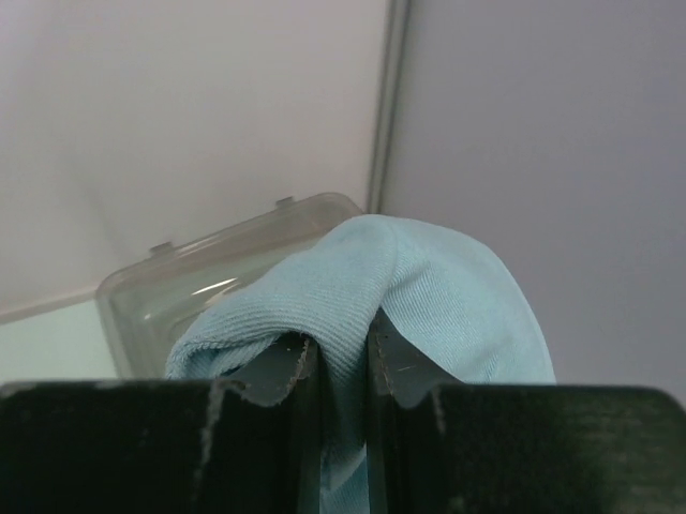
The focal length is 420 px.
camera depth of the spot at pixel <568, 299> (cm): 41
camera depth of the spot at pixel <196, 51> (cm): 48
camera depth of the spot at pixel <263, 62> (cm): 53
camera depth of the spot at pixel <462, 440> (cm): 3
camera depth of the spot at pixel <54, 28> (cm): 41
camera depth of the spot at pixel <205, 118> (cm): 55
